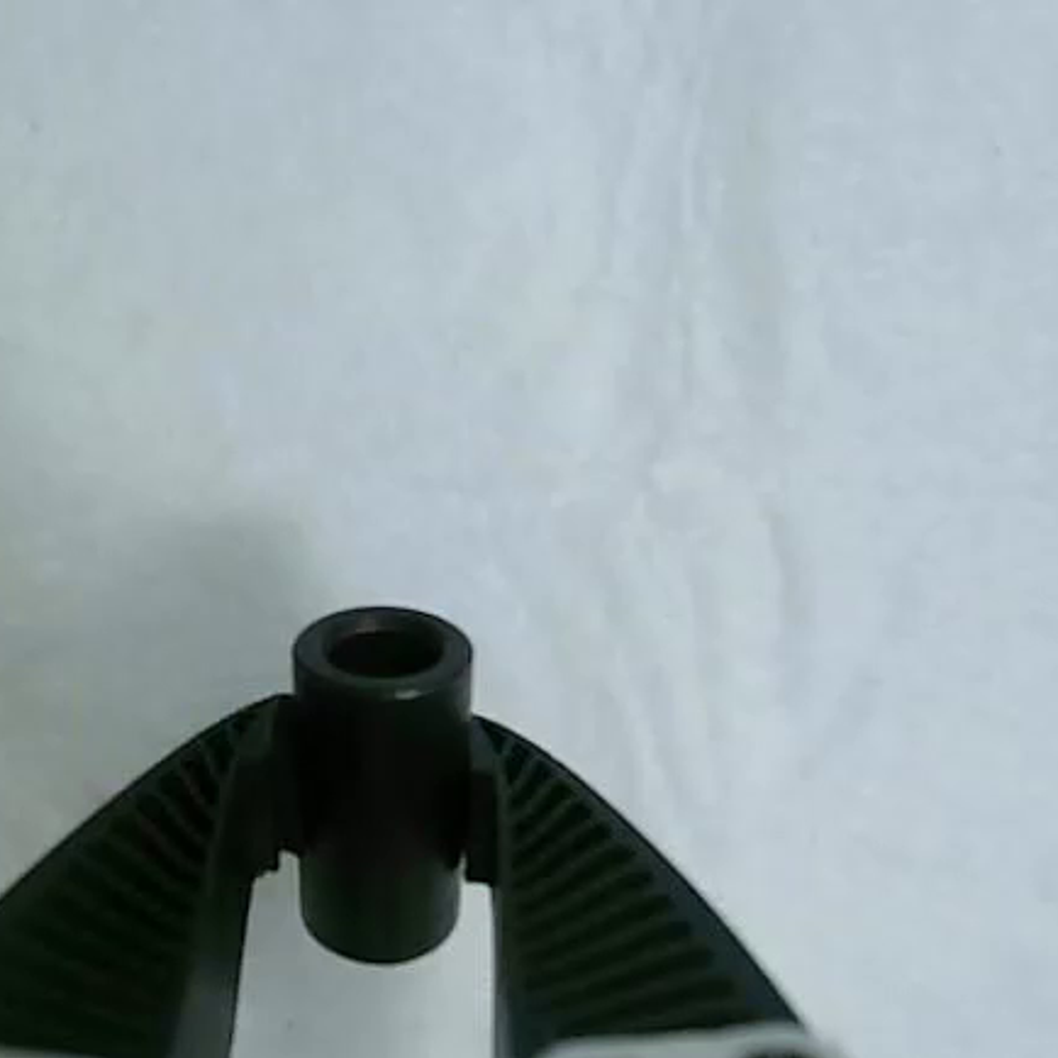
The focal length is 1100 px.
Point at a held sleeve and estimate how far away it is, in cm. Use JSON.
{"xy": [383, 705], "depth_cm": 11.6}
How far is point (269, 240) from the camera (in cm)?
14.9
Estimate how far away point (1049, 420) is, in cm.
14.7
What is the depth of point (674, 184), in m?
0.15
